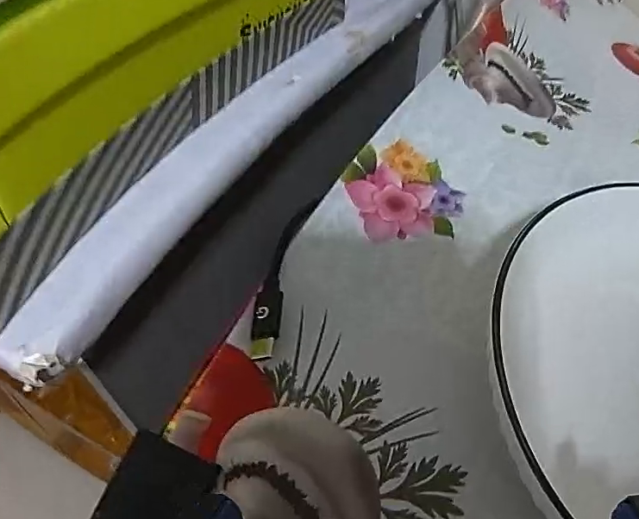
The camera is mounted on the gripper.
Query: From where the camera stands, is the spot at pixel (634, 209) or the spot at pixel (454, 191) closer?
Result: spot at pixel (634, 209)
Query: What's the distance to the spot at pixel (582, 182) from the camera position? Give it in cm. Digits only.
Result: 23.3
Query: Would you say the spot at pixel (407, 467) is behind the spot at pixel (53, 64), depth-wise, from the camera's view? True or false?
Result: false
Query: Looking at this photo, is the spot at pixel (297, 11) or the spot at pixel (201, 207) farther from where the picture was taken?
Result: spot at pixel (297, 11)
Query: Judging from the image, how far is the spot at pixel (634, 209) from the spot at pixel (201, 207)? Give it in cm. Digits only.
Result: 19.3
